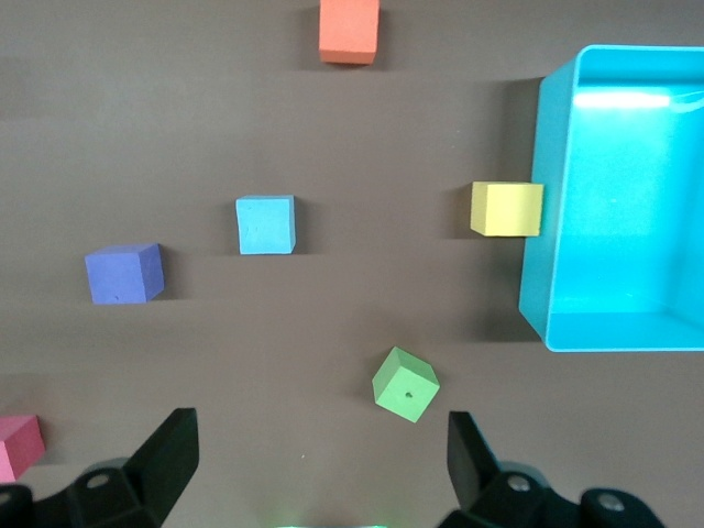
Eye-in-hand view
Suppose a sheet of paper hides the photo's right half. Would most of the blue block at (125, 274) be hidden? no
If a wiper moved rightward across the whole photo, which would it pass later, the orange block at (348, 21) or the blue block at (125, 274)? the orange block
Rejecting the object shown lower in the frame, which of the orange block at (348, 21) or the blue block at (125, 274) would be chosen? the orange block
